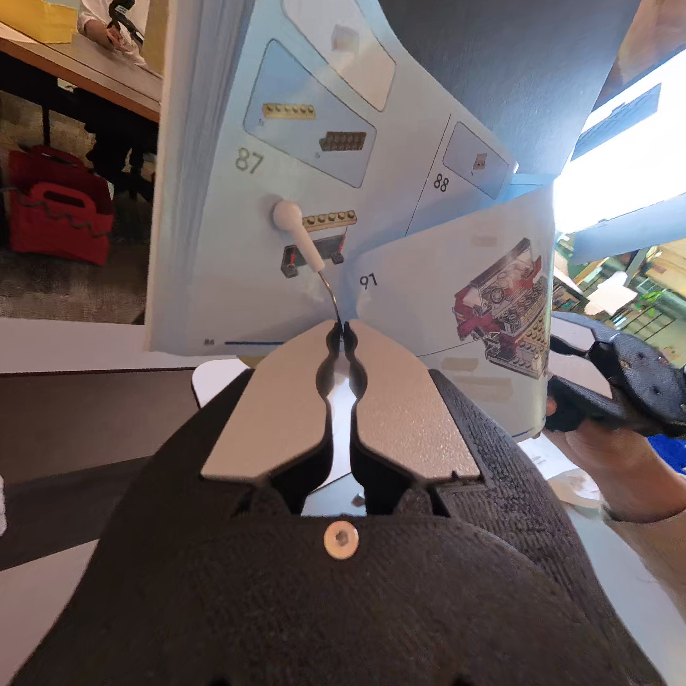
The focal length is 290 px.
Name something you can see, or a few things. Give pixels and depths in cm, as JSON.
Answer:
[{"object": "red bag", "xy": [59, 208], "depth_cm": 112.1}, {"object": "brick-building instruction booklet", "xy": [259, 259], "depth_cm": 10.1}, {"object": "person", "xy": [112, 31], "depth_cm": 103.2}, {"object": "white stand", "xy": [211, 382], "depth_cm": 29.3}, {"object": "white plastic cap", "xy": [293, 230], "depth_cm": 9.9}]

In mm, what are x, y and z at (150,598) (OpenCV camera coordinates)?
(-29, 38, 43)

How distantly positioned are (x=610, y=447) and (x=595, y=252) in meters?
0.529

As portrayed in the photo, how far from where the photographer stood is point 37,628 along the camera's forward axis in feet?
0.467

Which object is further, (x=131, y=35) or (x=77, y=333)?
(x=131, y=35)

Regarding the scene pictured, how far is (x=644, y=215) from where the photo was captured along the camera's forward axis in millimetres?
502

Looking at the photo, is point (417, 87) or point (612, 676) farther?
point (417, 87)

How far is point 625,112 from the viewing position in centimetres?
37.5

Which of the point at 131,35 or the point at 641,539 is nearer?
the point at 641,539

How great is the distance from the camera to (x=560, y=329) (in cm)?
21.6

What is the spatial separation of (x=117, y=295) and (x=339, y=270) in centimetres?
153.5

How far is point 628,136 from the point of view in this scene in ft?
1.385

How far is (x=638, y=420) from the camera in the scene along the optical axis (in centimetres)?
18.3

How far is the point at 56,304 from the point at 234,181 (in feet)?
4.834

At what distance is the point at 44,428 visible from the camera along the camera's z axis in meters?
0.201

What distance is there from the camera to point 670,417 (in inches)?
7.13

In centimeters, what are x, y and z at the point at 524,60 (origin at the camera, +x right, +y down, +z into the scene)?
(9.8, -15.3, 15.6)

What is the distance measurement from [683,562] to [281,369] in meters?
0.350
